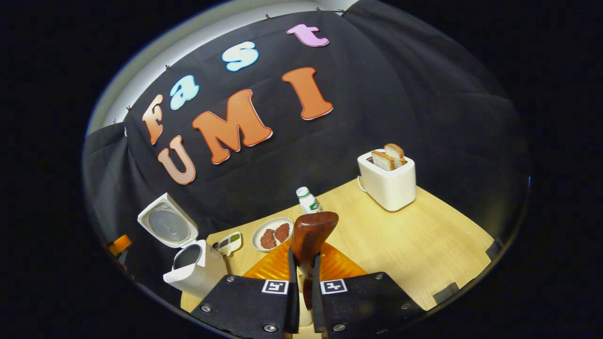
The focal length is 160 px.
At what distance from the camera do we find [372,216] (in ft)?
1.467

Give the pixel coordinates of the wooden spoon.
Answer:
[311,235]

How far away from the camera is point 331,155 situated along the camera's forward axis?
73.0cm

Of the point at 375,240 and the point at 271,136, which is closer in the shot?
the point at 375,240

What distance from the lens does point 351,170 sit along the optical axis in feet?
2.536

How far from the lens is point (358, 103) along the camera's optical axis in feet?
2.103

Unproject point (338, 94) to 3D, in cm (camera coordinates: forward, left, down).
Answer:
(61.7, -17.1, -42.7)

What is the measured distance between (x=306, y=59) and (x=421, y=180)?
1028mm

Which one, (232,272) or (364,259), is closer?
(364,259)

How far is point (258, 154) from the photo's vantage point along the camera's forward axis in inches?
27.22

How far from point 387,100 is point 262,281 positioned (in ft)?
2.933

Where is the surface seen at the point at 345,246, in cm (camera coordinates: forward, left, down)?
(38.3, -12.5, 24.8)

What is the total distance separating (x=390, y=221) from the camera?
38.5cm

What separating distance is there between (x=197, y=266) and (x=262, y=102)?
2.468 ft

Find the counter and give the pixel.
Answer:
(424, 235)

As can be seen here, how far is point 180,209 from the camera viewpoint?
39.9cm

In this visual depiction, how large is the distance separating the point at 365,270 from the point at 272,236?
0.397m

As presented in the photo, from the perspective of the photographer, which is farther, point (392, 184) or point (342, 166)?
point (342, 166)

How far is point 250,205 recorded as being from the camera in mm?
790
